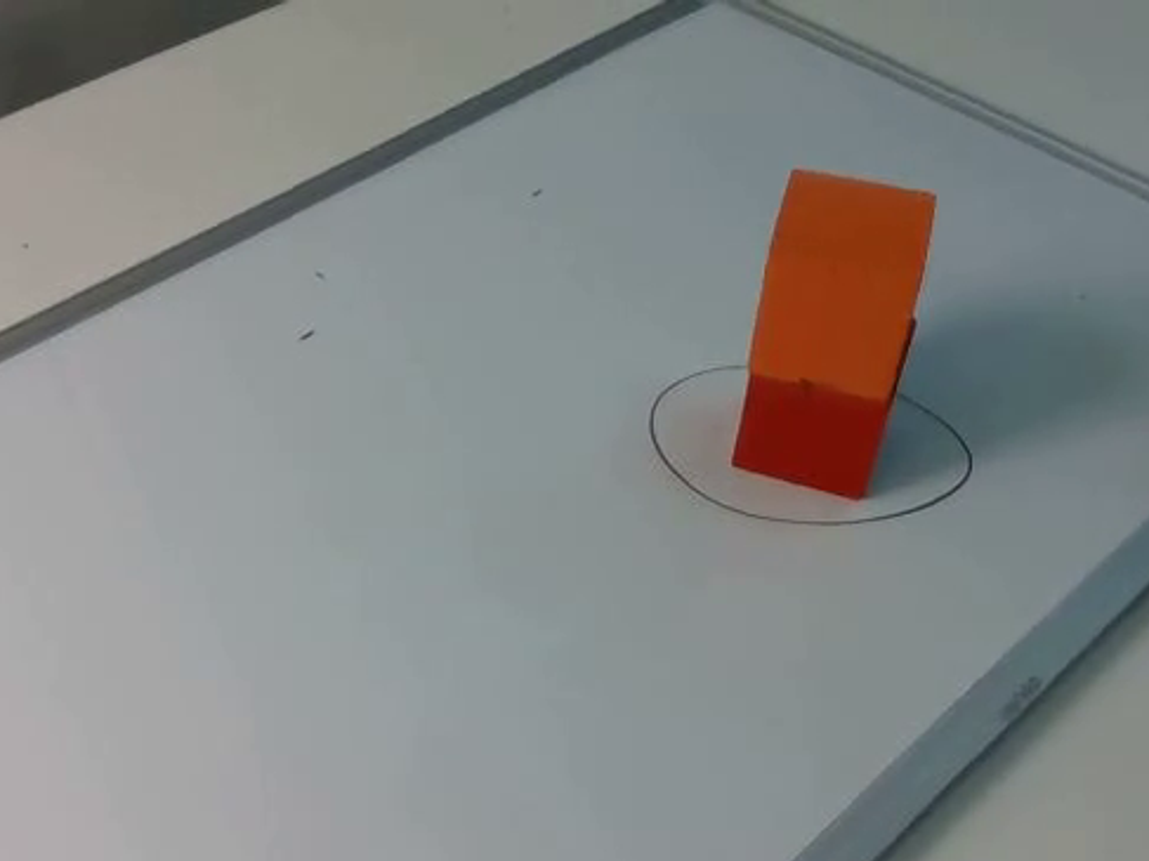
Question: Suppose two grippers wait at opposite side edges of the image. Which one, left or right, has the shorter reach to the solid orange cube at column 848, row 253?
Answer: right

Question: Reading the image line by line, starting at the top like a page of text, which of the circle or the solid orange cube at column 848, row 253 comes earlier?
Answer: the solid orange cube

